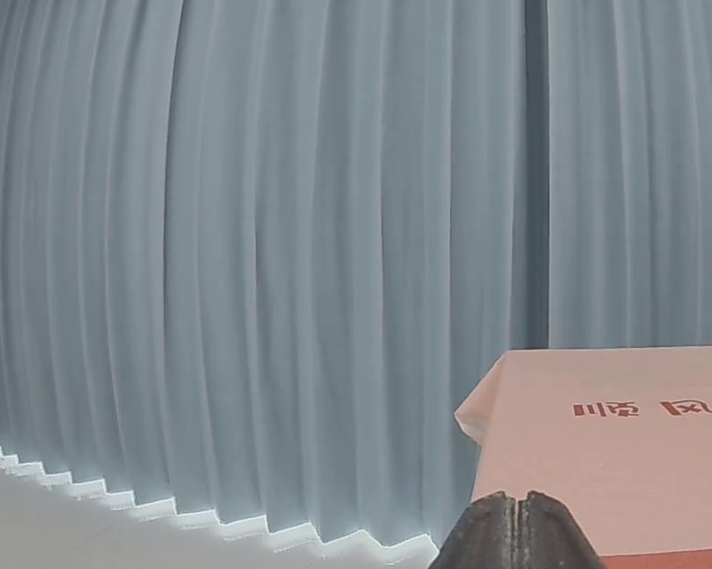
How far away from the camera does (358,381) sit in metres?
1.386

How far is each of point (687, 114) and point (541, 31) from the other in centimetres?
47.4

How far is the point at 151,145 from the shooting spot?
157.5 centimetres

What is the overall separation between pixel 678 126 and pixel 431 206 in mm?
728

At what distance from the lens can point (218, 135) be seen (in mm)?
1493

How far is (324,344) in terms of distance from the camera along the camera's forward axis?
1.410 metres

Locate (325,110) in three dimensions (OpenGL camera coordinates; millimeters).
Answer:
(-105, 506, -1367)

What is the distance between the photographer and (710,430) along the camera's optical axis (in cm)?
31.6

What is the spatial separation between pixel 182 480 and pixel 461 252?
3.975 feet

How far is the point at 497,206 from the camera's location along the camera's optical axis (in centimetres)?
118.8

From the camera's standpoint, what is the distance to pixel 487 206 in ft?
3.948

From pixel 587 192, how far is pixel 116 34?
5.752 feet

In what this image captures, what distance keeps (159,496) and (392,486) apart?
887mm

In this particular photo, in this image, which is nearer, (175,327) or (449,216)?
(449,216)

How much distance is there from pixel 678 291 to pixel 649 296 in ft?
0.286

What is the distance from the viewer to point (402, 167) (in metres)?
1.306

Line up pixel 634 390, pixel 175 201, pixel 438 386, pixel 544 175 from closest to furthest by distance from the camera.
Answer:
pixel 634 390 < pixel 544 175 < pixel 438 386 < pixel 175 201

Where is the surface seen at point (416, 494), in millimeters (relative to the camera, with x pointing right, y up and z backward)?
(159, -641, -1377)

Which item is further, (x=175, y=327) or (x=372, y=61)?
(x=175, y=327)

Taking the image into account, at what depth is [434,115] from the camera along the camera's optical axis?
4.068ft

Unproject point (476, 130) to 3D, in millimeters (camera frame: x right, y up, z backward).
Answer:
(313, 419, -1209)

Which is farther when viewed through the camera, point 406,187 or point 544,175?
point 406,187

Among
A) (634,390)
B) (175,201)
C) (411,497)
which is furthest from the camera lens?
(175,201)
